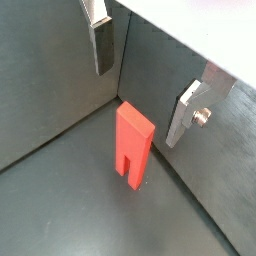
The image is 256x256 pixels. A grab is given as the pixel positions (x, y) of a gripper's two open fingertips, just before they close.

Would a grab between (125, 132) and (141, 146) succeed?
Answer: No

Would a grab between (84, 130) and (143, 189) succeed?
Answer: No

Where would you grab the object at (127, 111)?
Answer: [[111, 116], [155, 171]]

